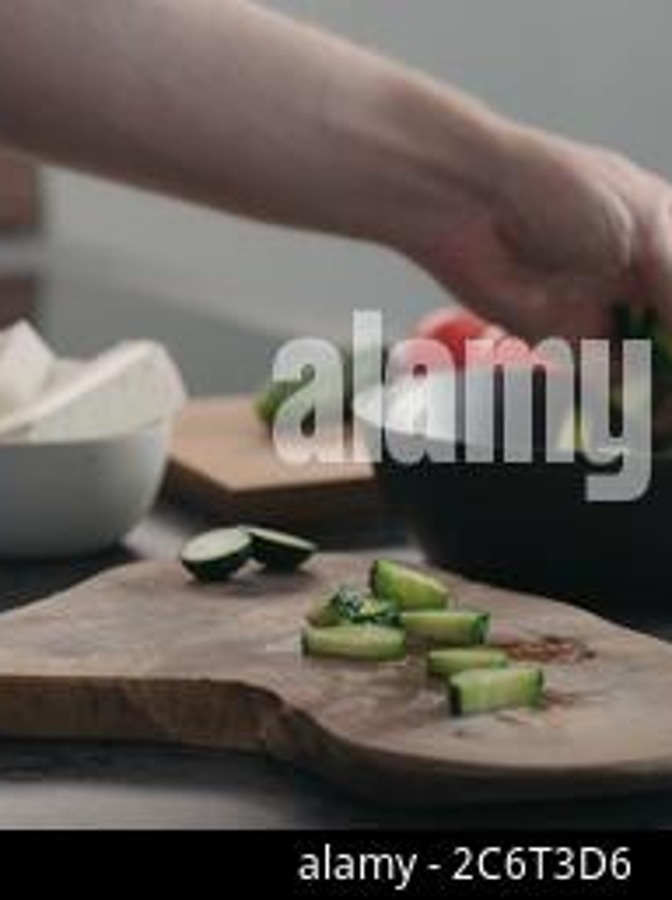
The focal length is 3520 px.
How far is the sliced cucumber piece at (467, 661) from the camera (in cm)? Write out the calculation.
Edge pixels: (426, 670), (506, 653)
Physical size ~ 3.1 cm
Size in the image = sqrt((506 - 426)**2 + (670 - 653)**2) = 82 px
Distance from the camera = focal length * physical size / size in the image = 3520 * 3.1 / 82 = 133.1 cm
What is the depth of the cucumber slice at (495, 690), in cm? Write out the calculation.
Edge pixels: (447, 695), (544, 683)
Physical size ~ 3.6 cm
Size in the image = sqrt((544 - 447)**2 + (695 - 683)**2) = 98 px
Distance from the camera = focal length * physical size / size in the image = 3520 * 3.6 / 98 = 129.3 cm
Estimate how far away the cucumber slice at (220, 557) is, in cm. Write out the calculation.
Edge pixels: (179, 554), (252, 554)
Physical size ~ 3.1 cm
Size in the image = 252 - 179 = 73 px
Distance from the camera = focal length * physical size / size in the image = 3520 * 3.1 / 73 = 149.5 cm
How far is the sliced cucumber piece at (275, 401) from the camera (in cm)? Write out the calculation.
Edge pixels: (308, 377), (266, 427)
Physical size ~ 3.5 cm
Size in the image = sqrt((308 - 266)**2 + (427 - 377)**2) = 65 px
Distance from the camera = focal length * physical size / size in the image = 3520 * 3.5 / 65 = 189.5 cm
